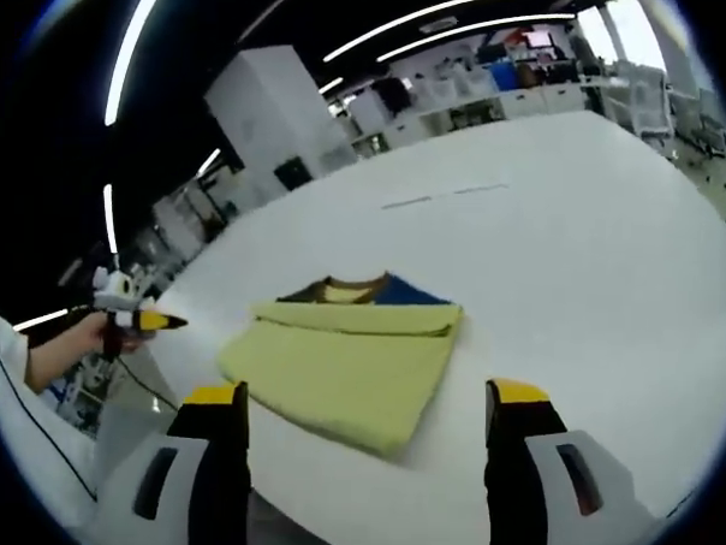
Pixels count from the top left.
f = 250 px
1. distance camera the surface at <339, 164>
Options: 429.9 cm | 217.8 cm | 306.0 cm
306.0 cm
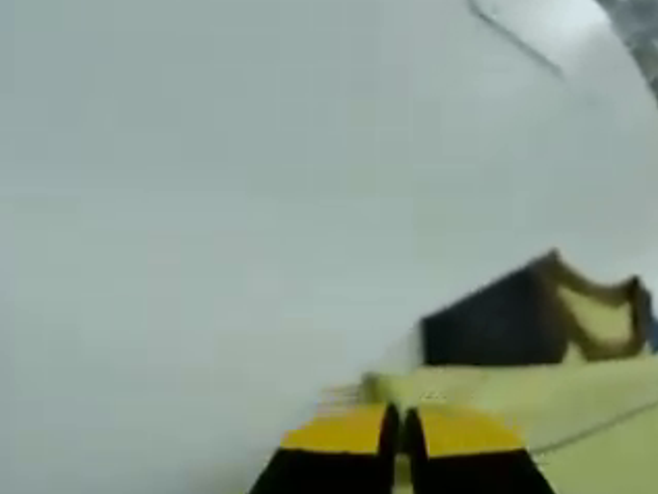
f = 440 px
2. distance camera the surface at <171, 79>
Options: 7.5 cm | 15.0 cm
15.0 cm
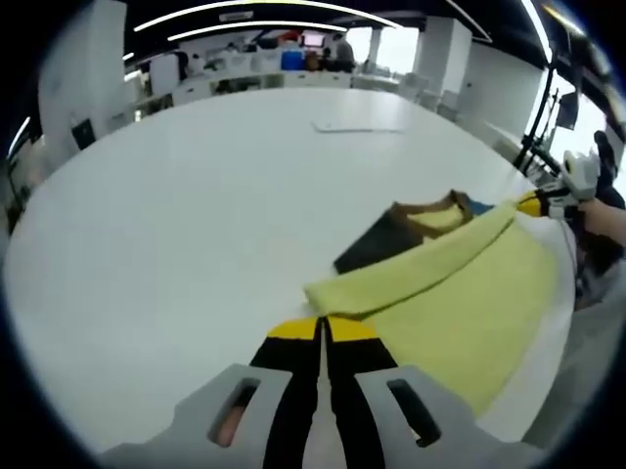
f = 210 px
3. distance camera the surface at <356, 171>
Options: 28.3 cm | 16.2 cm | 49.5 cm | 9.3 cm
28.3 cm
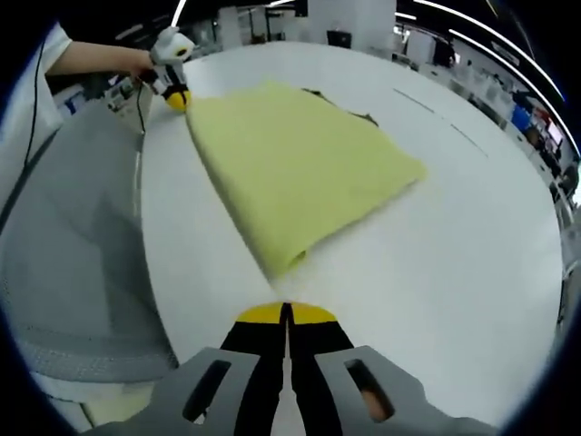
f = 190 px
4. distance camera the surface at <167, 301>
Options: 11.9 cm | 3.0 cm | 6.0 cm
11.9 cm
